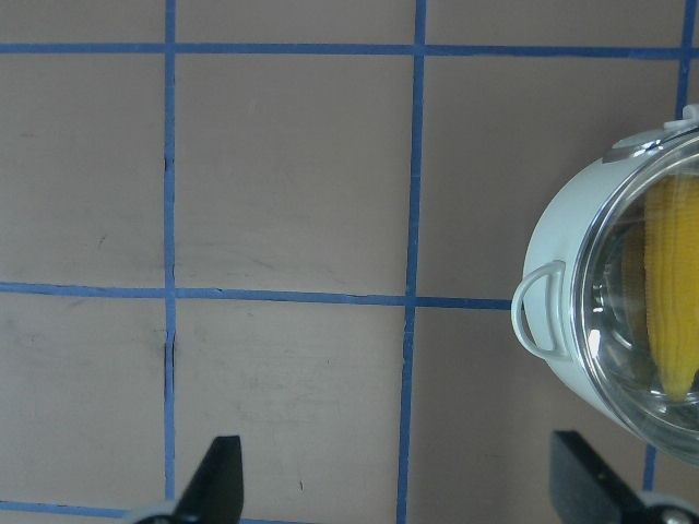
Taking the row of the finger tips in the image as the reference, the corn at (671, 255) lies above it.
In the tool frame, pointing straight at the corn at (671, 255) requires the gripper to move up.
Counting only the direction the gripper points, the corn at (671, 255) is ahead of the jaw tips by 23.1 cm.
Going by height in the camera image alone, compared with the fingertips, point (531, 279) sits higher.
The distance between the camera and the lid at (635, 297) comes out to 42.5 cm.
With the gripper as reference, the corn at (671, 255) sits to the right.
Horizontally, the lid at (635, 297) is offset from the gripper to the right.
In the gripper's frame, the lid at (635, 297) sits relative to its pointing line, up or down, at 0.1 cm up.
